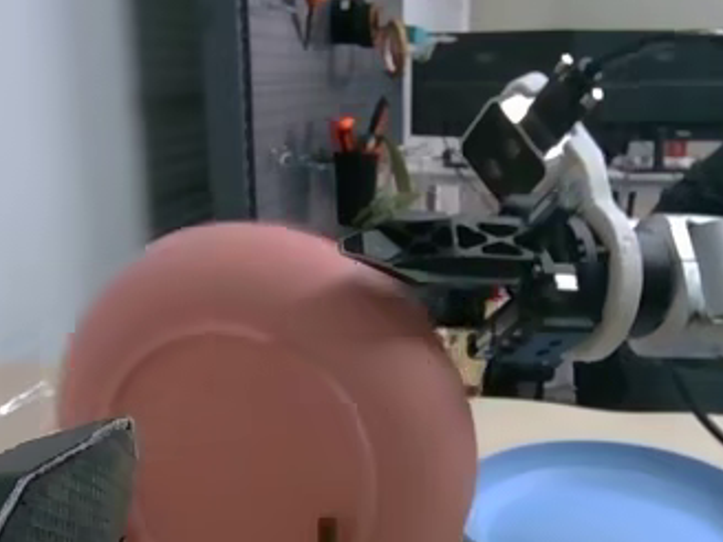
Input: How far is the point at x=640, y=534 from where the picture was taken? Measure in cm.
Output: From the lens, the point at x=640, y=534 is about 50.3 cm away.
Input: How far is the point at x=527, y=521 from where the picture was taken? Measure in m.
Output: The distance from the camera to the point at x=527, y=521 is 0.514 m.
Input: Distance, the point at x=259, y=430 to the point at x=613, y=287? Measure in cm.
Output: The direct distance between the point at x=259, y=430 and the point at x=613, y=287 works out to 15.4 cm.
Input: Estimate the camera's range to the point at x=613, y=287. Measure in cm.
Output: The range from the camera to the point at x=613, y=287 is 35.4 cm.
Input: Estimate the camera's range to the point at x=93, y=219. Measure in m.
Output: Along the camera's viewing axis, the point at x=93, y=219 is 1.075 m out.
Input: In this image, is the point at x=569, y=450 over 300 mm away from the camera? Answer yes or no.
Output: Yes.
